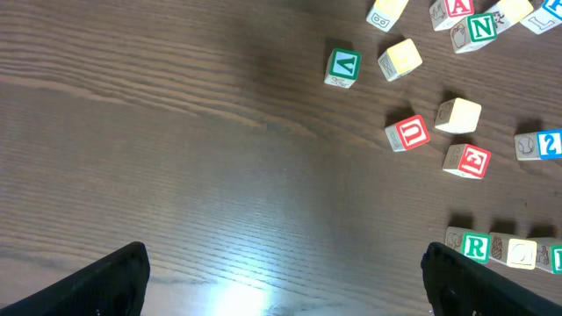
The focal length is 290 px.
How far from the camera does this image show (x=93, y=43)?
0.324m

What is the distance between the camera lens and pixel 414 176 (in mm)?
326

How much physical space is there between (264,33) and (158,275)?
0.299m

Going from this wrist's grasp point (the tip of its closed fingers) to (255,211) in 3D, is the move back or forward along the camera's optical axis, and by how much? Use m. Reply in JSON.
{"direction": "forward", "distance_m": 0.226}

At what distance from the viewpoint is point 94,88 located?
322 mm

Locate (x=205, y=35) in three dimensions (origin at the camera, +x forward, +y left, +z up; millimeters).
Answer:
(327, 89, 142)

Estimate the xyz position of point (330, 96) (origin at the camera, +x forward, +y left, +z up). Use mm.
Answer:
(327, -54, 72)

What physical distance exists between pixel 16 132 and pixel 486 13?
53.4 cm

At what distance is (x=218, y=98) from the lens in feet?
1.064

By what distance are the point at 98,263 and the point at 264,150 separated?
9.85 inches

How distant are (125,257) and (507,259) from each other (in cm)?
36.0

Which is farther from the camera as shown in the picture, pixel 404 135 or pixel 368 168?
pixel 368 168

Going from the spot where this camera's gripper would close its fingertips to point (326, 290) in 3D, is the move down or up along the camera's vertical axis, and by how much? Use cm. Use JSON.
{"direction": "down", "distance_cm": 11.5}

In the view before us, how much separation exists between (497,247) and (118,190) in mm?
421

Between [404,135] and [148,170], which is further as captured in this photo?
[148,170]

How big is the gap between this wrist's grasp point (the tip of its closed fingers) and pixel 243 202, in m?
0.231

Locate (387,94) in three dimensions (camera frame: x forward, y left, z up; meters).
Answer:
(0.329, -0.121, 0.074)

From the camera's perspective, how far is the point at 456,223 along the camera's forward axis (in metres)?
0.326

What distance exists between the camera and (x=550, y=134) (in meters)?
0.301

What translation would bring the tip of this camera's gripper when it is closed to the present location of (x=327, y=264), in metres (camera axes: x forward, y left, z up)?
(0.226, -0.050, -0.086)

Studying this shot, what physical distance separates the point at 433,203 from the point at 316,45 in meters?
0.226

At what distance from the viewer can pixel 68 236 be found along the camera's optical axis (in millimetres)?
315

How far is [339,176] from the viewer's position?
324mm

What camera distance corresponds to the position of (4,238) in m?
0.314
